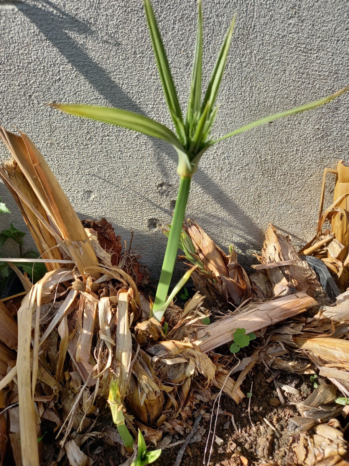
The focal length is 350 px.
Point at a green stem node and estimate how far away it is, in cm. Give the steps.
Pixel: (172, 243)
Edges: (155, 310), (187, 177)
Span in pixels = sqrt((187 - 155)**2 + (310 - 177)**2) = 137 px
Actual span ~ 15.4 cm
Distance from the camera = focal length * actual span / span in pixels = 350 * 15.4 / 137 = 39.3 cm
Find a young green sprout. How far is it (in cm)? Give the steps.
Pixel: (119, 414)
Edges: (111, 379), (128, 449)
Span in pixels = sqrt((128 - 111)**2 + (449 - 379)**2) = 72 px
Actual span ~ 8.5 cm
Distance from the camera = focal length * actual span / span in pixels = 350 * 8.5 / 72 = 41.3 cm
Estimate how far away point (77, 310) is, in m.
0.48
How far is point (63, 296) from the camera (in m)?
0.50
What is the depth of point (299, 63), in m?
0.52
